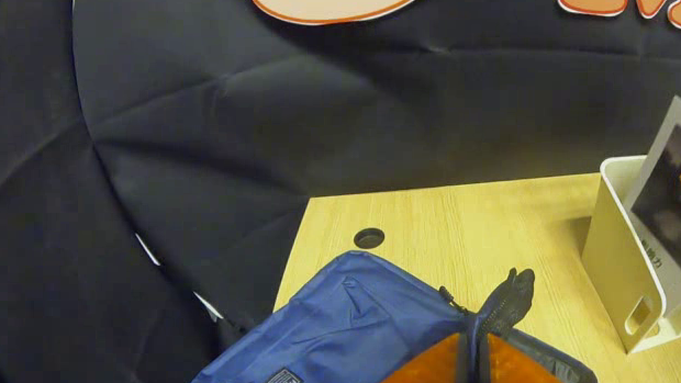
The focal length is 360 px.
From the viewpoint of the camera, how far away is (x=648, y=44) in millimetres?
361

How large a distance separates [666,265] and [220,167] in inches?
29.47

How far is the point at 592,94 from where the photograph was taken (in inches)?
18.35

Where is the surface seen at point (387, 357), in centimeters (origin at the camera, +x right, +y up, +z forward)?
(3.7, -20.0, 33.7)

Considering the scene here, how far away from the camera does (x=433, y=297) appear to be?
385 millimetres

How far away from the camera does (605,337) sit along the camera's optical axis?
0.334m

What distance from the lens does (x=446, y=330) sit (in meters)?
0.354

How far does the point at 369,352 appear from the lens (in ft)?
1.124

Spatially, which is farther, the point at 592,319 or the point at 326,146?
the point at 326,146

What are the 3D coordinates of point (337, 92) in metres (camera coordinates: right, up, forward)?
(-0.012, 0.182, 0.560)

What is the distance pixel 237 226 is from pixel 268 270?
0.551 ft

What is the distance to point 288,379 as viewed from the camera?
32.2 centimetres

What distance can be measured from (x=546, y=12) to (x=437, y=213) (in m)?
0.450

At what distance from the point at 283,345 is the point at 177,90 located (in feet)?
1.537

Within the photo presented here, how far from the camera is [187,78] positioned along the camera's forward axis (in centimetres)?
52.5

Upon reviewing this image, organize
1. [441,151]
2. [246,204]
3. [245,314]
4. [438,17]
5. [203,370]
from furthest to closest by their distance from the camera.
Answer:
1. [245,314]
2. [246,204]
3. [441,151]
4. [438,17]
5. [203,370]

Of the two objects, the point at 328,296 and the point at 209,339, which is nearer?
the point at 328,296

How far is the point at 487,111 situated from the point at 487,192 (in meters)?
0.203

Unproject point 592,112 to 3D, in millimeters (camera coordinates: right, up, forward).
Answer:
(437, 171, 493)

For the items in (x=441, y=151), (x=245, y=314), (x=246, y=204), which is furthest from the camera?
(x=245, y=314)

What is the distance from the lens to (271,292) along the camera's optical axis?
90.2 centimetres

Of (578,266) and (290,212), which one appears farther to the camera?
(290,212)

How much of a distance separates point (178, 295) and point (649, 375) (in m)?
0.891
